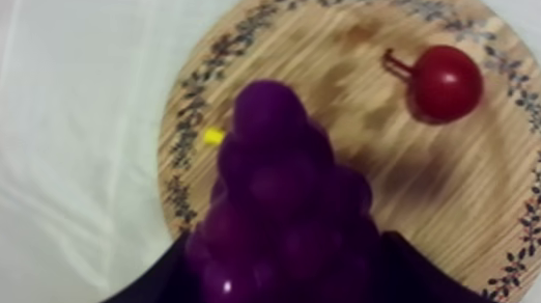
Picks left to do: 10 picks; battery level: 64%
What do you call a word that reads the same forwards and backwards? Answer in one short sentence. It is called a palindrome.
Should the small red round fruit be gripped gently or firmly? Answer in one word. Gently
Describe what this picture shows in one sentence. A bunch of purple grapes is held in front of the camera above a round wooden board with a leafy border, on which a small red fruit with a stem is resting.
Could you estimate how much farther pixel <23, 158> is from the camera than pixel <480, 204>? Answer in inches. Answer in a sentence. The extra depth of pixel <23, 158> over pixel <480, 204> is 5.0 inches.
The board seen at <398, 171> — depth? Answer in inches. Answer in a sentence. Along the camera's viewing axis, the board seen at <398, 171> is 11.4 inches out.
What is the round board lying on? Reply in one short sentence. It is lying on a plain, whitish surface.
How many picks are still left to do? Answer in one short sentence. There are 10 picks left to do.
